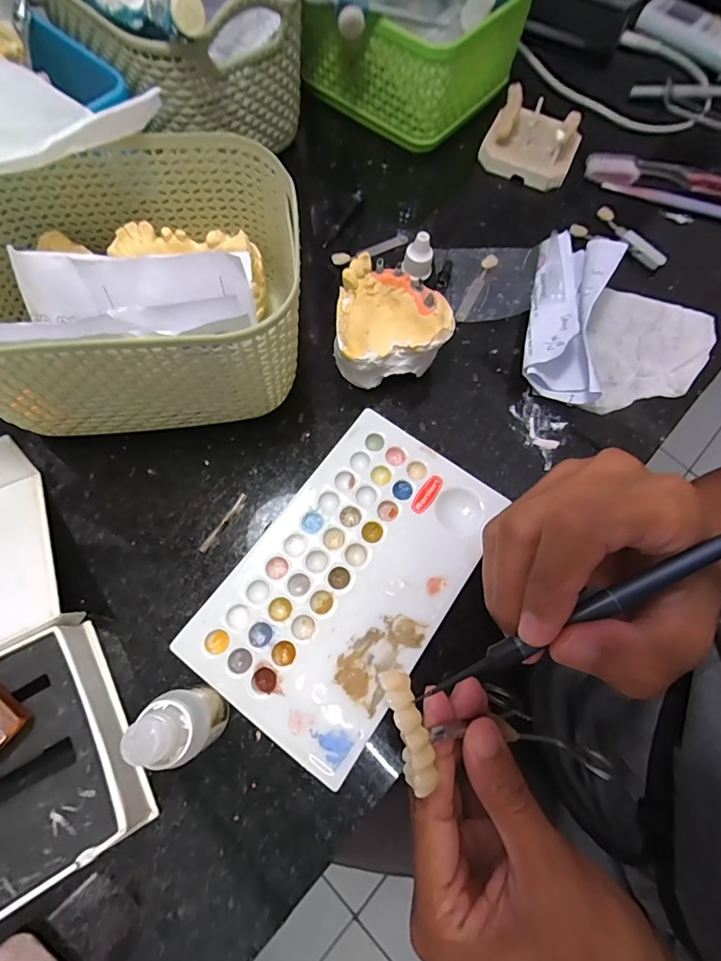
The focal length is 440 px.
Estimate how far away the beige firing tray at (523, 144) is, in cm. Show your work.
Edge pixels: (543, 98), (504, 178)
Real span ~ 6.6 cm
Apparent span = sqrt((543 - 504)**2 + (178 - 98)**2) = 89 px
Distance = focal length * real span / apparent span = 440 * 6.6 / 89 = 32.6 cm
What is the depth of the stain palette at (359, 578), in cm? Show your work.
Edge pixels: (438, 453), (258, 729)
Real span ~ 16.2 cm
Apparent span = sqrt((438 - 258)**2 + (729 - 453)**2) = 330 px
Distance = focal length * real span / apparent span = 440 * 16.2 / 330 = 21.6 cm
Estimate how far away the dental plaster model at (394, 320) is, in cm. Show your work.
Edge pixels: (365, 252), (365, 389)
Real span ~ 7.8 cm
Apparent span = 389 - 252 = 137 px
Distance = focal length * real span / apparent span = 440 * 7.8 / 137 = 25.1 cm
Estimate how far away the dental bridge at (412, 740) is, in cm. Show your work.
Edge pixels: (393, 669), (427, 797)
Real span ~ 4.8 cm
Apparent span = sqrt((427 - 393)**2 + (797 - 669)**2) = 132 px
Distance = focal length * real span / apparent span = 440 * 4.8 / 132 = 16.0 cm
